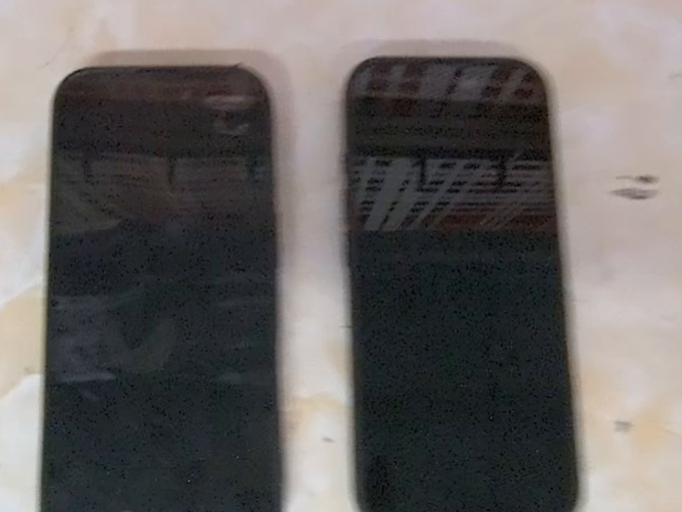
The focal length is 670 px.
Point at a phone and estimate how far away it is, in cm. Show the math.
Pixel: (163, 371)
Edge pixels: (47, 317), (276, 317)
Span in pixels = 276 - 47 = 229 px
Physical span: about 7.3 cm
Depth = focal length * physical span / span in pixels = 670 * 7.3 / 229 = 21.4 cm
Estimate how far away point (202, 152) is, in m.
0.225
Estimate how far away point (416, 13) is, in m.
0.252
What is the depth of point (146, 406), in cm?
21.1
